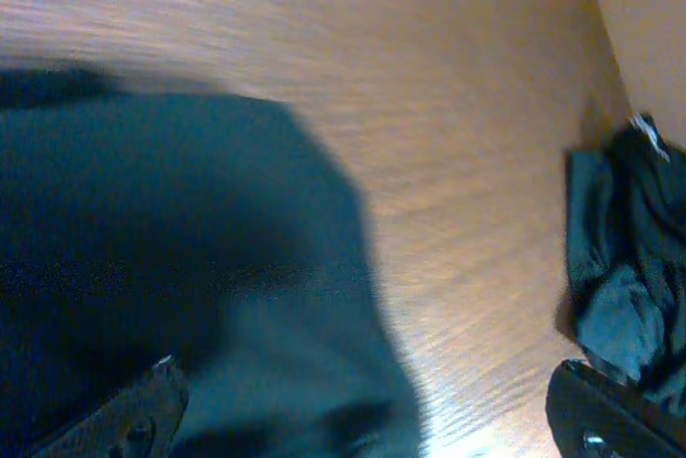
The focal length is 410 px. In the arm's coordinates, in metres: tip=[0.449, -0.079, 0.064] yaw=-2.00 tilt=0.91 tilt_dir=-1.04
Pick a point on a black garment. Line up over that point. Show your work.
Black garment: at (672, 239)
Going straight down, the gripper lands at: (252, 366)
Offset right in the picture: about 0.304 m
Offset up in the picture: about 0.084 m
Picture right, in the arm's axes = (cos(yaw), sin(yaw)) = (cos(-2.00), sin(-2.00)) = (-0.416, -0.909)
Picture up, in the arm's axes = (-sin(yaw), cos(yaw)) = (0.909, -0.416)
Move = offset right * picture right + offset up * picture up = 0.304 * (-0.416, -0.909) + 0.084 * (0.909, -0.416) = (-0.050, -0.311) m
Goal = tip + move = (0.449, -0.079) + (-0.050, -0.311) = (0.399, -0.390) m
Distance to move = sqrt((-0.050)^2 + (-0.311)^2) = 0.315 m
Lined up before the move (within 0.02 m)? 0.315 >= 0.02, so no
